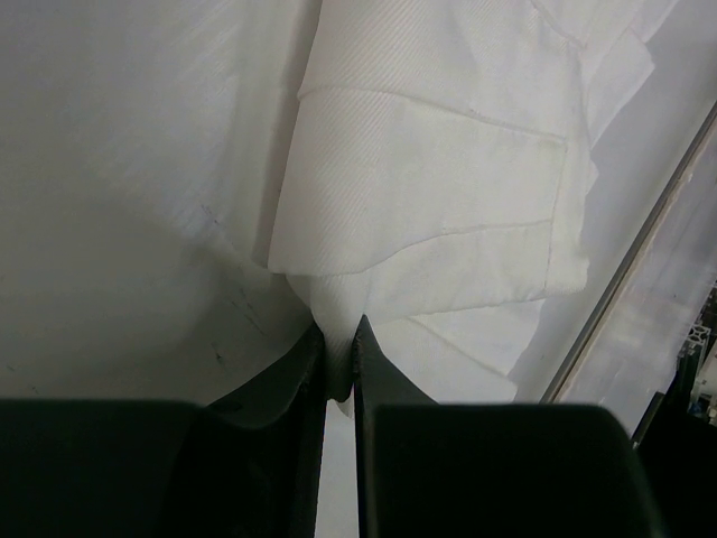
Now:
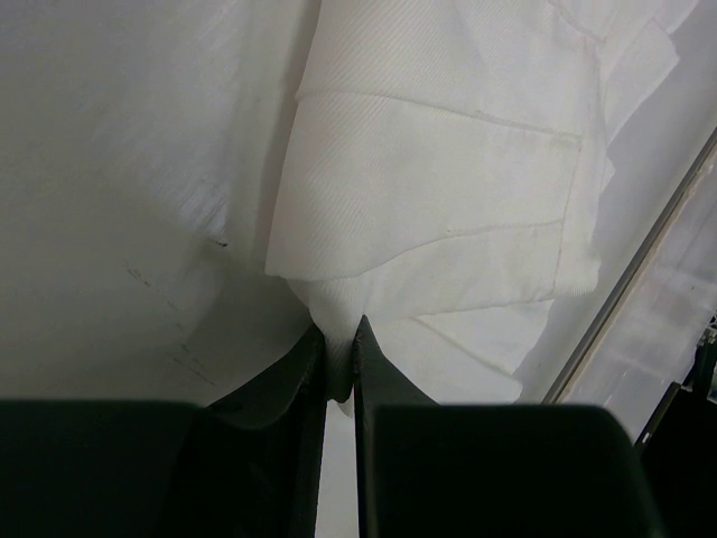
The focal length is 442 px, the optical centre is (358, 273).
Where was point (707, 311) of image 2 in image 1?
[686, 323]
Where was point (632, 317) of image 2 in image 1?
[622, 320]
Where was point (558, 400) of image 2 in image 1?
[555, 400]
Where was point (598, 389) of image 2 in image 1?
[591, 392]
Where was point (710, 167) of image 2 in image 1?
[690, 175]
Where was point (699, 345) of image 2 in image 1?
[680, 357]
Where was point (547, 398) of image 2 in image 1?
[544, 398]
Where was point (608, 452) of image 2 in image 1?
on the gripper
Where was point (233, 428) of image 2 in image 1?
on the gripper
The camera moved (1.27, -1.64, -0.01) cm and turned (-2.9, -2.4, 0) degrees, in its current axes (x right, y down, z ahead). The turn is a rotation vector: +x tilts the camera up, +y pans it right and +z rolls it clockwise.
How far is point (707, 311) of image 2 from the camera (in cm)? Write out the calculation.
Match in image 1: (686, 323)
Lens distortion: small
Without the rotation = (686, 323) rotated by (2.9, 2.4, 0) degrees = (714, 302)
Disparity in y = 302 − 311 = -9 px, too small to triangulate
Estimated depth ≈ 68.2 cm
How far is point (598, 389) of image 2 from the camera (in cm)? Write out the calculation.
Match in image 1: (591, 392)
Lens distortion: small
Without the rotation = (591, 392) rotated by (2.9, 2.4, 0) degrees = (612, 371)
Disparity in y = 371 − 389 = -18 px
Pixels from centre = 371 − 273 = 98 px
Depth = (focal length × move down − pixels from centre × move ahead) ÷ disparity = (442 × (-1.64) − 98 × (-0.01)) ÷ (-18) = (-724.88 − (-0.98)) ÷ (-18) = -723.9 ÷ (-18) = 40.2 cm
